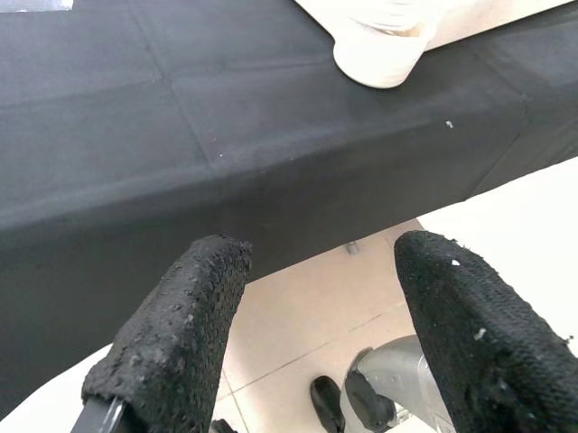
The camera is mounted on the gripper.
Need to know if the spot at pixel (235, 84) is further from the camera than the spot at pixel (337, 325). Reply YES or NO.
NO

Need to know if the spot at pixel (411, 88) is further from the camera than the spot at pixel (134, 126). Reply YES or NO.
YES

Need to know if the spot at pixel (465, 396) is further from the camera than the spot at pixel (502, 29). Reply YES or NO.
NO

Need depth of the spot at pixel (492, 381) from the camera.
6.0cm

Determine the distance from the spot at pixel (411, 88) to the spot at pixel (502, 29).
15.9cm

